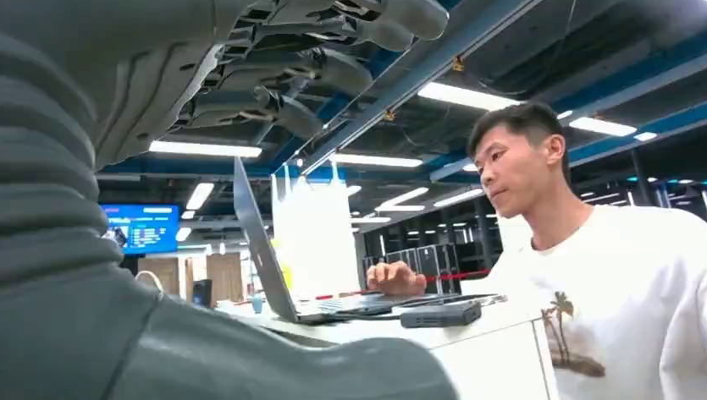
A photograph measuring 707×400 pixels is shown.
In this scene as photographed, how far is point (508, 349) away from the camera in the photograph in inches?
15.18

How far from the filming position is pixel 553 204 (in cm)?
66.1

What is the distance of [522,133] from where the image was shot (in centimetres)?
66.1

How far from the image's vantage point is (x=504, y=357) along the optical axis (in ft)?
1.251

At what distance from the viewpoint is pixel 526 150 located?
2.149ft

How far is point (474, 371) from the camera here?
1.179ft
